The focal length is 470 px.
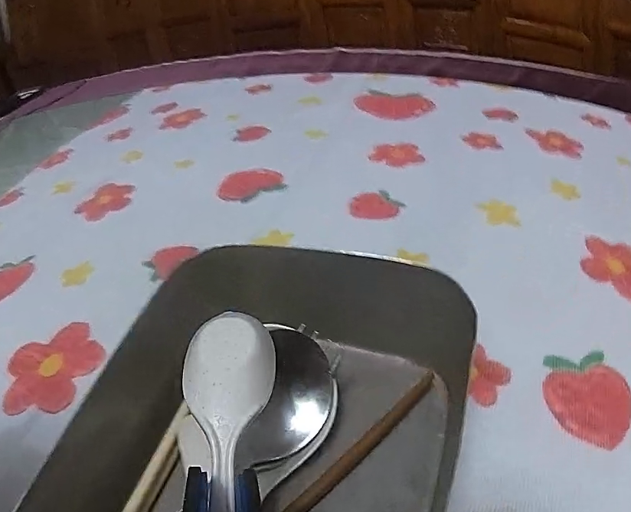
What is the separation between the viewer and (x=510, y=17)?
95.1 centimetres

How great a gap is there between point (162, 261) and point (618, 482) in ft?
0.917

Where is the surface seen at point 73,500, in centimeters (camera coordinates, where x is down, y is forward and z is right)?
(8.2, 13.0, -8.2)

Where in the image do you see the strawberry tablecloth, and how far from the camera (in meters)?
[377, 174], 0.345 meters

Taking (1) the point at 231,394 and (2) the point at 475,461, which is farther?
(2) the point at 475,461

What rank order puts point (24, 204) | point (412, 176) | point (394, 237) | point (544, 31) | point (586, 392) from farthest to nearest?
point (544, 31)
point (24, 204)
point (412, 176)
point (394, 237)
point (586, 392)

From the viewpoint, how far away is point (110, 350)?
23.3 centimetres

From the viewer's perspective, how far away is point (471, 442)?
0.174 m

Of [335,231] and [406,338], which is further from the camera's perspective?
[335,231]

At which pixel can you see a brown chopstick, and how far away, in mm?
(367, 438), 175 mm

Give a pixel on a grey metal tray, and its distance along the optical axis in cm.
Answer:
[300,269], 19.5 cm

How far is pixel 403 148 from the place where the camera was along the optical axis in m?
0.378

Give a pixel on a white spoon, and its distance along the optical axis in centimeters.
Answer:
(227, 365), 14.2 centimeters

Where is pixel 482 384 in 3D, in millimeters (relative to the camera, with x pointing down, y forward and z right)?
(53, 196, 76)

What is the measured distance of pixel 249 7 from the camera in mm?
1165

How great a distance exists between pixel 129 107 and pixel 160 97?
44 mm

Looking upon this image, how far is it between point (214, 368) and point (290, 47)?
119.3 centimetres

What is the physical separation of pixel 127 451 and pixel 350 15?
1.173m

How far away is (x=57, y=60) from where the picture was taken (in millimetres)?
1430

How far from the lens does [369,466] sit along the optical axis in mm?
168

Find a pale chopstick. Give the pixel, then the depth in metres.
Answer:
[146,487], 0.154 metres

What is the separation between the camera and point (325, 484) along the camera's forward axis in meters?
0.161
